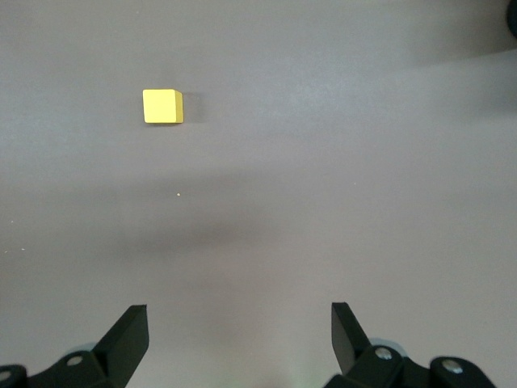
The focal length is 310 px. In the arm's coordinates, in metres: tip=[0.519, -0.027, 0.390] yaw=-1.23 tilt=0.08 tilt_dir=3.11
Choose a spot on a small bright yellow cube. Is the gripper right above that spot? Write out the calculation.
Small bright yellow cube: pixel (162, 103)
Where the gripper would land: (258, 186)
Offset right in the image: about -0.143 m
Offset up in the image: about 0.139 m
Image right, in the arm's axes = (cos(yaw), sin(yaw)) = (cos(-1.23), sin(-1.23)) = (0.334, -0.942)
Image up, in the arm's axes = (-sin(yaw), cos(yaw)) = (0.942, 0.334)
Move = offset right * image right + offset up * image up = -0.143 * (0.334, -0.942) + 0.139 * (0.942, 0.334) = (0.083, 0.181) m
Target = tip + move = (0.519, -0.027) + (0.083, 0.181) = (0.602, 0.154) m
Distance to move = sqrt(0.083^2 + 0.181^2) = 0.199 m
Lined up (within 0.02 m)? 0.199 >= 0.02, so no
